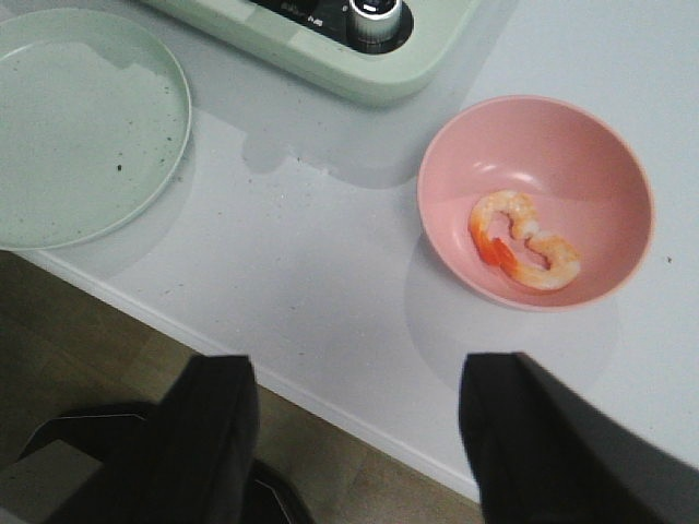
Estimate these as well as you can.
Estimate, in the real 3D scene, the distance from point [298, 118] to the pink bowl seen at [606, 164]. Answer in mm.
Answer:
206 millimeters
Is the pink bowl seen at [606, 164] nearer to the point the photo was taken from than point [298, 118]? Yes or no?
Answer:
yes
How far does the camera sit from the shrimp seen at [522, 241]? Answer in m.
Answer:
0.352 meters
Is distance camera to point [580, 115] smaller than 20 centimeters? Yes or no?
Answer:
no
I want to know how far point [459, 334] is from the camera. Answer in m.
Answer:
0.339 meters
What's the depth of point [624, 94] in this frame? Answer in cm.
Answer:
40.2 centimeters
